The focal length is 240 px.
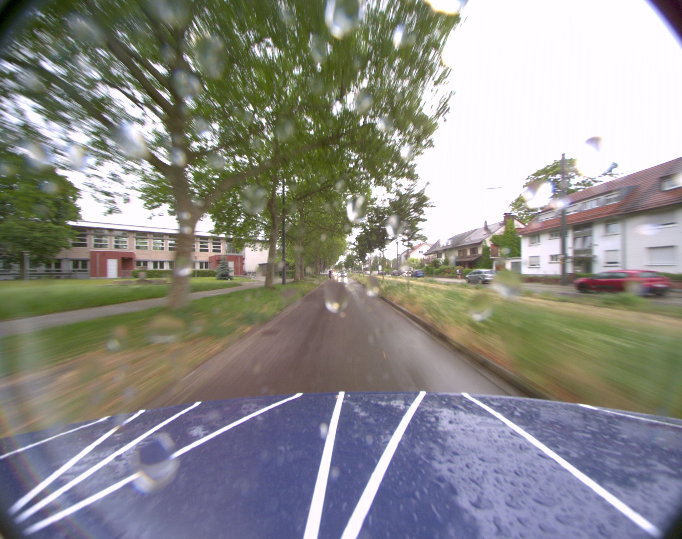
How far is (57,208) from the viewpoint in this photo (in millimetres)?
28585

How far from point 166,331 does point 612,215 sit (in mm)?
32789

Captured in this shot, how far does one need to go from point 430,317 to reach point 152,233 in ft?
170

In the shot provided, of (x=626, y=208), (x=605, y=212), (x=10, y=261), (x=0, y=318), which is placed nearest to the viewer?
(x=0, y=318)

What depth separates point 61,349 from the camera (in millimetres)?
4639

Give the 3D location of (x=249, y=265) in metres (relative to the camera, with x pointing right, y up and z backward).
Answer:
(-20.61, 1.45, -53.22)

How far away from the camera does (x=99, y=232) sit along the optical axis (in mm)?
38232

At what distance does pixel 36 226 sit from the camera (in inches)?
1057

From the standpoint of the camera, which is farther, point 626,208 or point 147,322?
point 626,208

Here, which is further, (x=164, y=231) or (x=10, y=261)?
(x=164, y=231)

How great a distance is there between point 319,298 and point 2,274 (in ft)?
142

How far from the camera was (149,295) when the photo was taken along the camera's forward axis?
12199mm

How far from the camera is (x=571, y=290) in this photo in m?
17.7

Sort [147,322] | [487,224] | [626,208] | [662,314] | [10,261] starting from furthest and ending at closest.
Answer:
[487,224] → [10,261] → [626,208] → [662,314] → [147,322]

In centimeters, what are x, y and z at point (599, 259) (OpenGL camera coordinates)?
(2462, 124, -2291)

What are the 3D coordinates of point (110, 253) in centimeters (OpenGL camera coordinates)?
(-3235, 255, -3341)

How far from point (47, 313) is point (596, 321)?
694 inches

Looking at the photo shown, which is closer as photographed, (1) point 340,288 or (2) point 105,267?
(1) point 340,288

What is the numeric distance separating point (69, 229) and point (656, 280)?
181 feet

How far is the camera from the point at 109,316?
8.23m

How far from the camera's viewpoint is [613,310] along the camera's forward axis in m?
9.46

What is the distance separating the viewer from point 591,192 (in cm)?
2727

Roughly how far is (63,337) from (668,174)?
126ft
